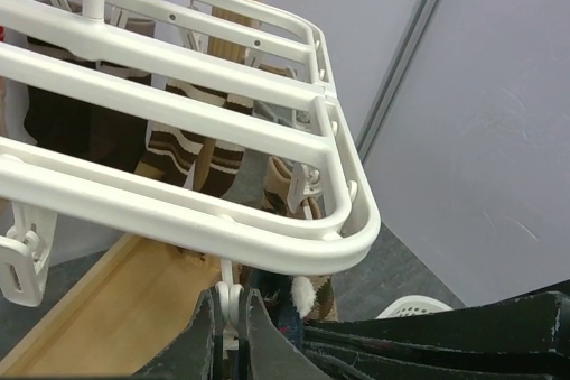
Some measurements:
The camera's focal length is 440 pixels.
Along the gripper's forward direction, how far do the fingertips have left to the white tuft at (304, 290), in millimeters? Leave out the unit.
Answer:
29
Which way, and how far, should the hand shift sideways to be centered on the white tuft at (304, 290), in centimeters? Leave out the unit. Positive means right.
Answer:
+3.1
